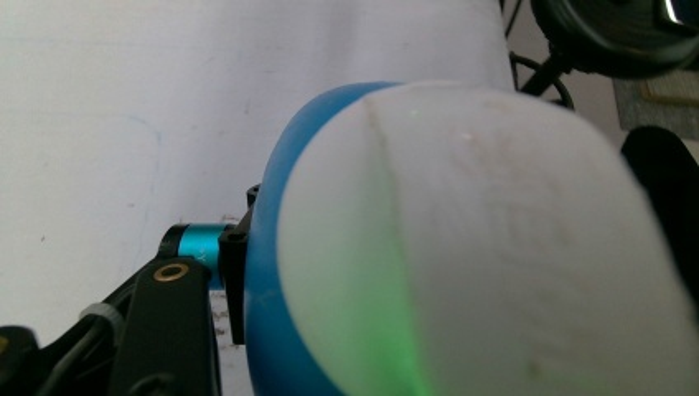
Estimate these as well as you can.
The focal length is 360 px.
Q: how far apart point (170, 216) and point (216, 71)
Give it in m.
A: 0.132 metres.
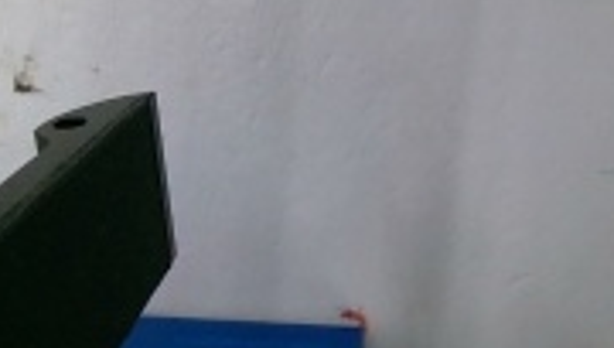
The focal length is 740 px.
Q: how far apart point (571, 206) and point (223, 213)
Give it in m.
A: 0.118 metres.
